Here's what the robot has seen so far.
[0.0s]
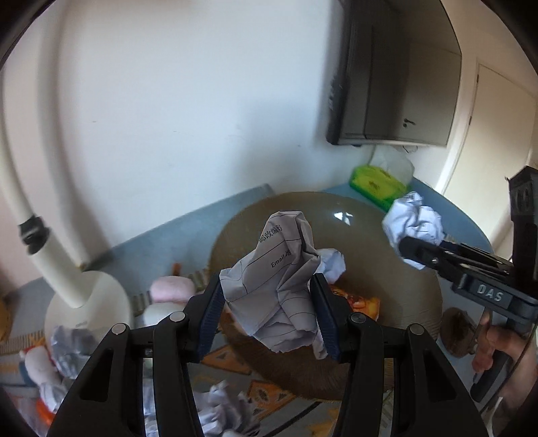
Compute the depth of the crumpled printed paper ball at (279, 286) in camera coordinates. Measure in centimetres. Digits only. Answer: 10.3
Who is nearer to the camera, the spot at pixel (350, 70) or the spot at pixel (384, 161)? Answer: spot at pixel (350, 70)
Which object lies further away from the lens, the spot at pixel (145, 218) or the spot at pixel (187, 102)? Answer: spot at pixel (145, 218)
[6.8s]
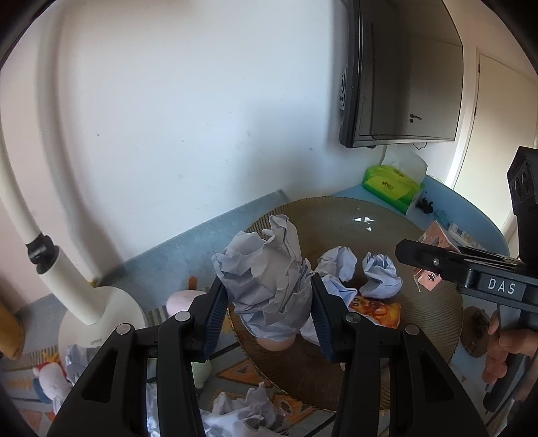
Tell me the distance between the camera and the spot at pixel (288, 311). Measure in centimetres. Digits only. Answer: 8.4
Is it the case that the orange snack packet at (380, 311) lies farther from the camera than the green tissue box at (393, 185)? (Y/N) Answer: N.
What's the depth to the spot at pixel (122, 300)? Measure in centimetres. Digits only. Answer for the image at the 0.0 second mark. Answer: 19.1
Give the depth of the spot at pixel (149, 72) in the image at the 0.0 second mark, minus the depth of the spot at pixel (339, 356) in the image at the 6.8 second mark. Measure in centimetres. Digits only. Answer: 8.6
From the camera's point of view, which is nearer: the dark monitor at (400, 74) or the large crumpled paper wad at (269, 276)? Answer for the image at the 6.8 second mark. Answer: large crumpled paper wad
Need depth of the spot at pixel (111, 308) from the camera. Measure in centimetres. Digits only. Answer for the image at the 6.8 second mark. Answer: 19.3
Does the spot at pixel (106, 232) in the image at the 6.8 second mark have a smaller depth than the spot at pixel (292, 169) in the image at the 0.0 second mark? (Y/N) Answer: Y.
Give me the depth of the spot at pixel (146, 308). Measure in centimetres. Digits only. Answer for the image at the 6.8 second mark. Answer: 21.4
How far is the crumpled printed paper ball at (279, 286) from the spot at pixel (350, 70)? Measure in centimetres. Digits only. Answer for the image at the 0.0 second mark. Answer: 22.9
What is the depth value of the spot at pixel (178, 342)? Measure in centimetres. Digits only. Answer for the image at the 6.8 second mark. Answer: 6.0
